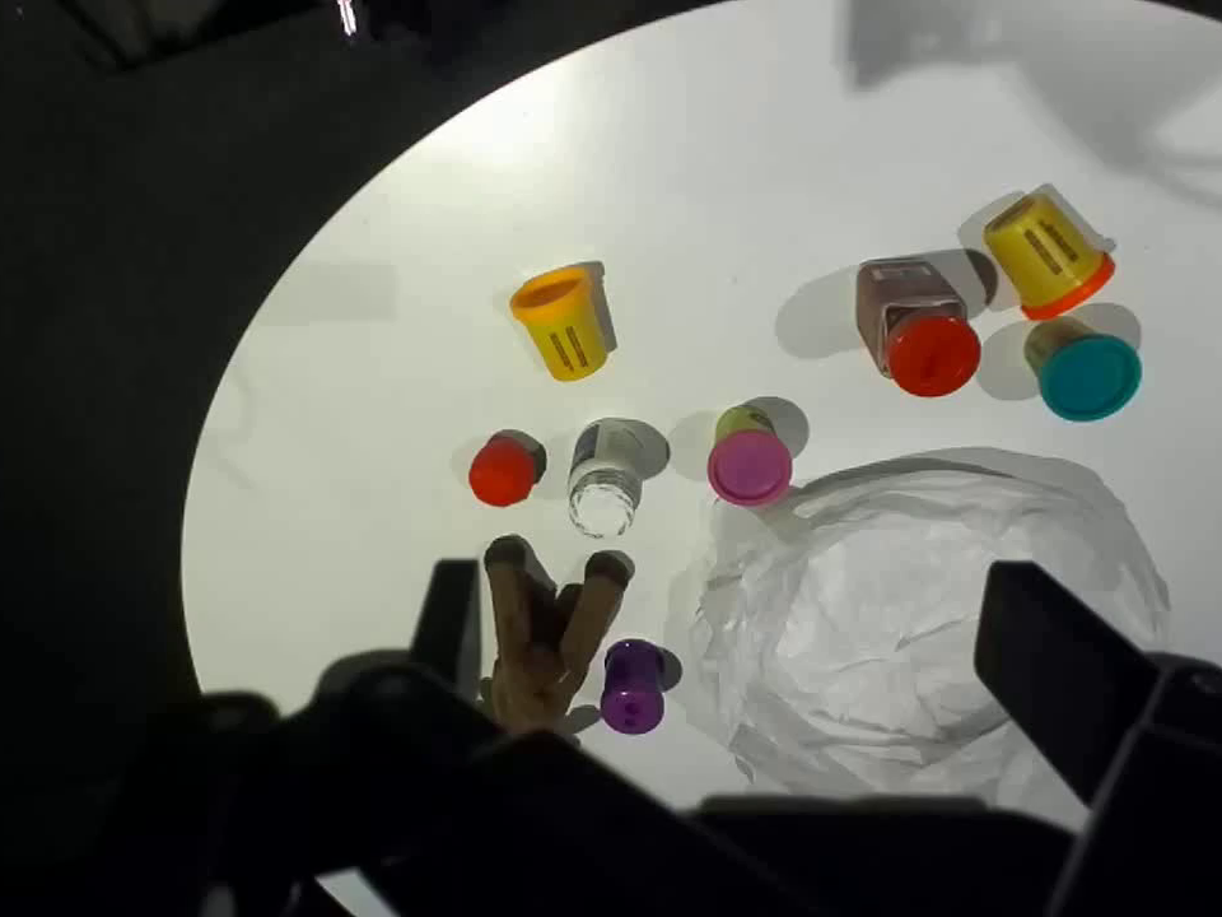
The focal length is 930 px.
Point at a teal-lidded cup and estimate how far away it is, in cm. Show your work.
Pixel: (1082, 361)
Edge pixels: (1057, 415), (1096, 332)
Size in the image = √((1096 − 1057)² + (415 − 332)²) = 92 px
Actual size ≈ 5.0 cm
Distance from the camera = focal length × actual size / size in the image = 930 × 5.0 / 92 = 50.5 cm
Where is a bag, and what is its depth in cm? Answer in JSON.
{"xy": [850, 711], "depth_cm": 70.5}
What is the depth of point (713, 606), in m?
0.671
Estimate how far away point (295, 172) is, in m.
1.392
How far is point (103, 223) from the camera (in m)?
1.470
